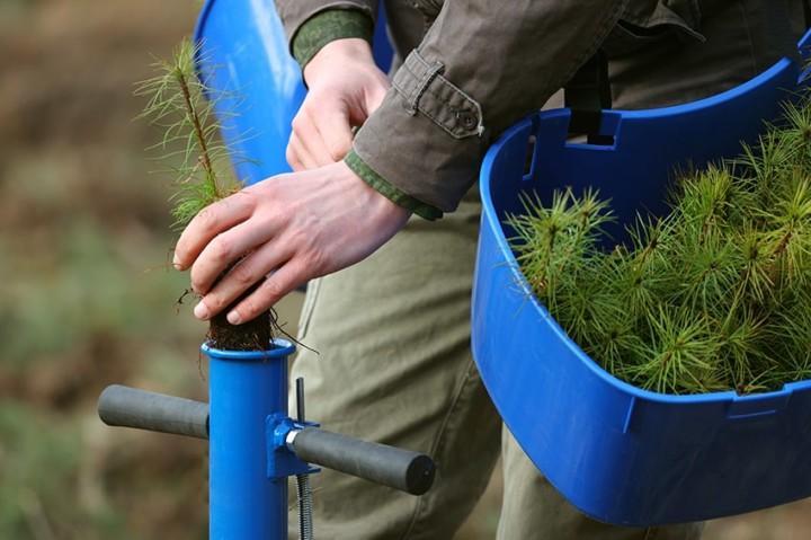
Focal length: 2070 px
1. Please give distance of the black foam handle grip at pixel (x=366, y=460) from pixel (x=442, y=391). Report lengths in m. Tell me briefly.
Best guess: 0.49 m.
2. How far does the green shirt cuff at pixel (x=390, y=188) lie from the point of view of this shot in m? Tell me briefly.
Around 1.46 m.
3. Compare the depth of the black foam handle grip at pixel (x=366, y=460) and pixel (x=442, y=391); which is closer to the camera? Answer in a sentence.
I'd say the black foam handle grip at pixel (x=366, y=460).
